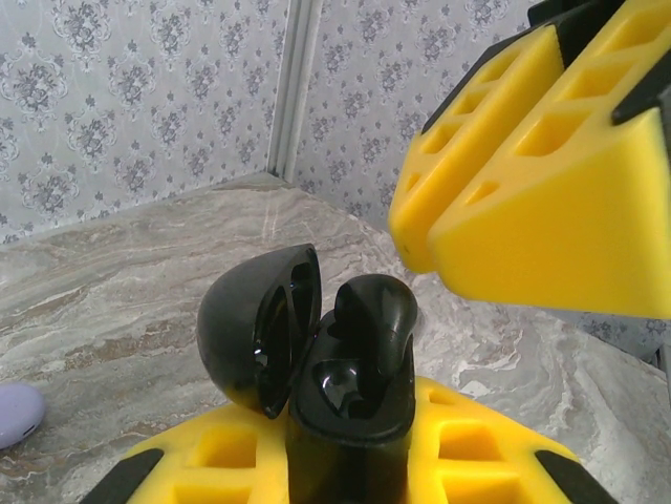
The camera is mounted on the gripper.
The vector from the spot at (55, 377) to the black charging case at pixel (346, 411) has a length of 375 millimeters.
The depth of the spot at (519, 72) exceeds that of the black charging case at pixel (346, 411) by 28 millimeters.
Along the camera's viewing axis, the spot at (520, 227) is 66 millimeters out.
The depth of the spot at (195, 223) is 595 millimeters.
